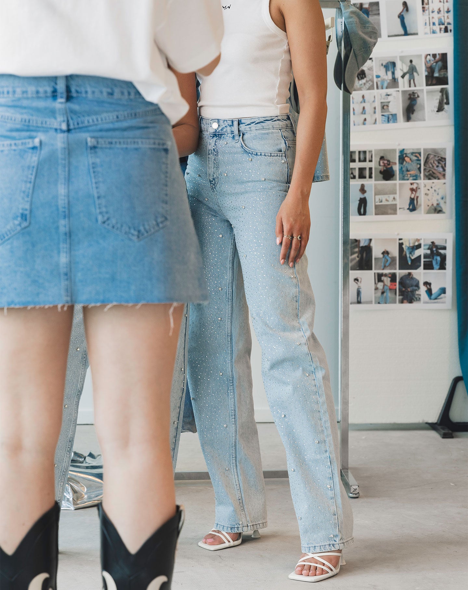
(1) 0.09 meters of clearance, enough for the white strappy heeled sandal located at <317, 565>? Yes or no?
Solution: yes
(2) I want to know how far the white strappy heeled sandal located at <317, 565> is from the camera.
Solution: 2.46 meters
(3) Please determine how far apart the white strappy heeled sandal located at <317, 565> and the light blue denim jeans located at <229, 343> are.
Solution: 0.63 meters
(4) Work out how far the light blue denim jeans located at <229, 343> is from the camera's viewpoint.
Solution: 2.65 meters
